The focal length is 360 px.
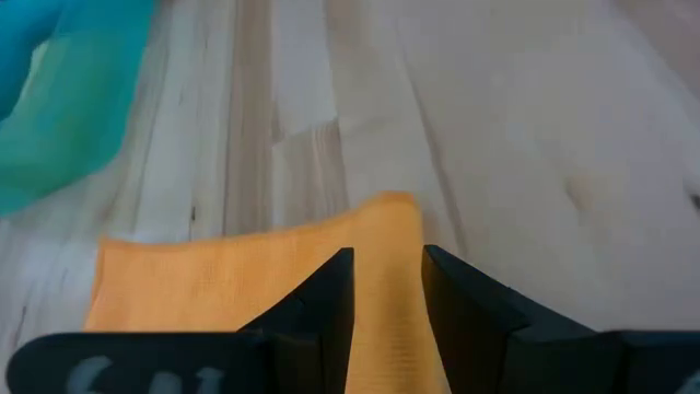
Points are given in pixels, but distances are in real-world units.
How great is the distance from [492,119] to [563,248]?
6.2cm

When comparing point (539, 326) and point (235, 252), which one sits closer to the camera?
point (539, 326)

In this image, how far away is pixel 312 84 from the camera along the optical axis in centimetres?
20.6

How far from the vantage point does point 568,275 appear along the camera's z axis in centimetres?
11.9

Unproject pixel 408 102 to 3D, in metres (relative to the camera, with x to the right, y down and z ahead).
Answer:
(0.027, -0.048, 0.175)

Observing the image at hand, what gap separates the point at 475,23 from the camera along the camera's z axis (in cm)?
18.1

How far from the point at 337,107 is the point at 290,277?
0.092 meters

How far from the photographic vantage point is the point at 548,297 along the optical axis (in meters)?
0.118

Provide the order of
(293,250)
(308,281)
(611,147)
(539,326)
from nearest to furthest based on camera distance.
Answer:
(539,326) → (308,281) → (611,147) → (293,250)

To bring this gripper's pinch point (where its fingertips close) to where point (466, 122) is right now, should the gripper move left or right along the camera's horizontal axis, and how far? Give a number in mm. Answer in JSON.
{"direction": "right", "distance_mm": 41}

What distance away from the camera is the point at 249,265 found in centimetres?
18.3

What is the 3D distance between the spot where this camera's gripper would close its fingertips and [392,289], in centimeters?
4.9

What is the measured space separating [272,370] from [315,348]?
1.7 cm

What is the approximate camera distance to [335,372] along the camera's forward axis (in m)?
0.070

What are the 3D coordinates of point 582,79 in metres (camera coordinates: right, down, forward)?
(0.096, -0.051, 0.147)

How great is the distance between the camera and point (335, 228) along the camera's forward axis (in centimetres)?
17.3

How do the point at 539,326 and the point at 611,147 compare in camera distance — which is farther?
the point at 611,147

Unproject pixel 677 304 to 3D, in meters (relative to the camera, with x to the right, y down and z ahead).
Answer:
(0.097, 0.031, 0.105)

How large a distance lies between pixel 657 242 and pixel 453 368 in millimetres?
85

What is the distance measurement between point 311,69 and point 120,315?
17.9 centimetres

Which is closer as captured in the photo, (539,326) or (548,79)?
(539,326)

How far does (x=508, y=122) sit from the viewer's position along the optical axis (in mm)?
151

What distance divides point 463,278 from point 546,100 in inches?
4.21

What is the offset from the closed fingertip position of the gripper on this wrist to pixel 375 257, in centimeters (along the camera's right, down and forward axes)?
(0.0, 0.7, 5.1)

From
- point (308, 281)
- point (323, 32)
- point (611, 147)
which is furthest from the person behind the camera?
point (323, 32)

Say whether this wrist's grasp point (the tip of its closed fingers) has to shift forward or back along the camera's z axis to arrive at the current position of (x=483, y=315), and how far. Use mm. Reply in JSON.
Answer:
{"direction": "back", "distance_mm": 44}

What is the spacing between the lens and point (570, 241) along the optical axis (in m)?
0.123
